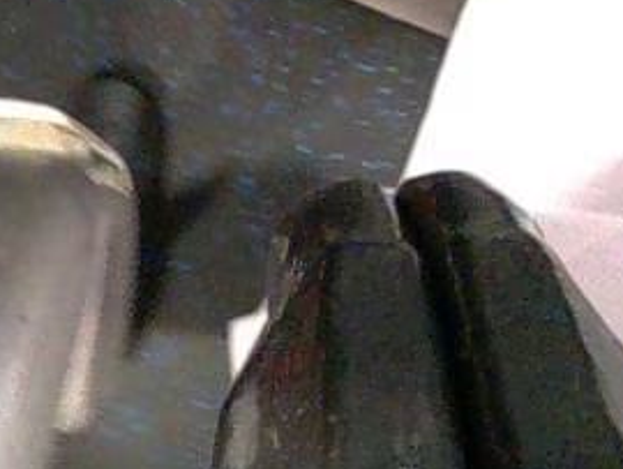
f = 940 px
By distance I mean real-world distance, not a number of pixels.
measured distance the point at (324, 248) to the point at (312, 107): 21.6 in
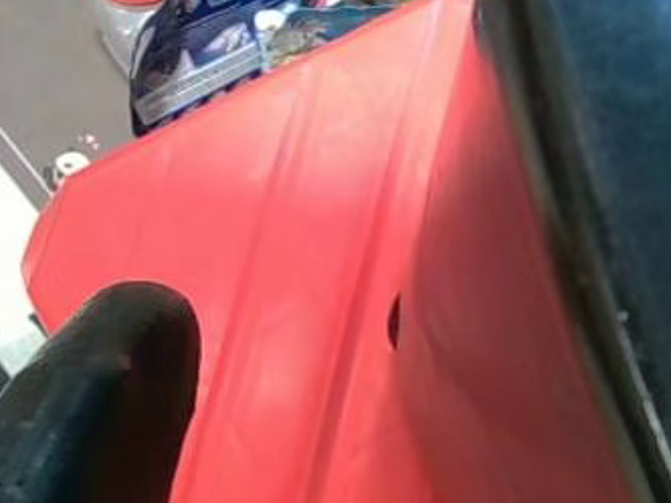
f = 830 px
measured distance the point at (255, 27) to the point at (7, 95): 10.5 in
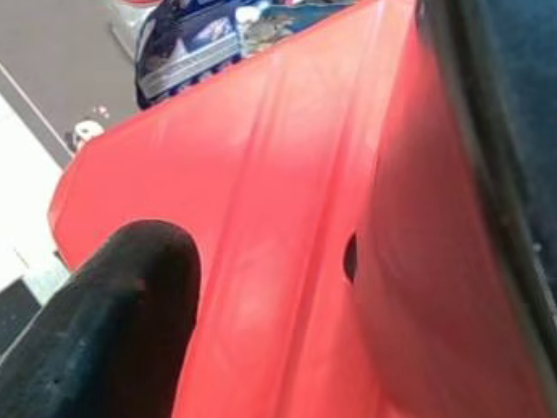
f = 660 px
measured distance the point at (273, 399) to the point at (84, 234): 5.0 in
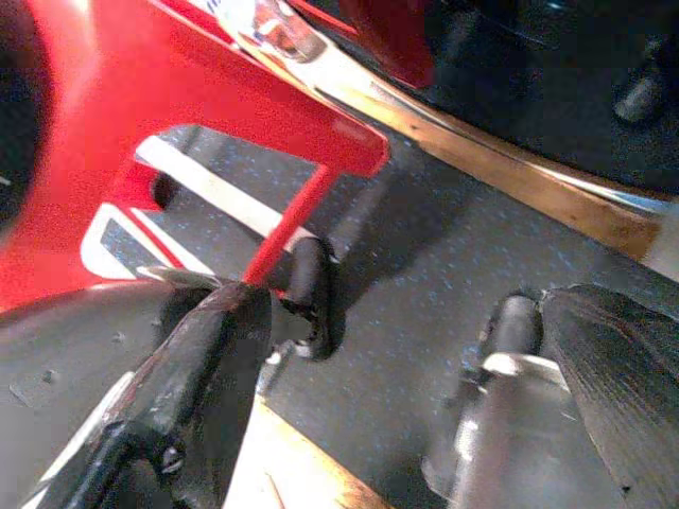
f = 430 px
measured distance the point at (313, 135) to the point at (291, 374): 16.9 in
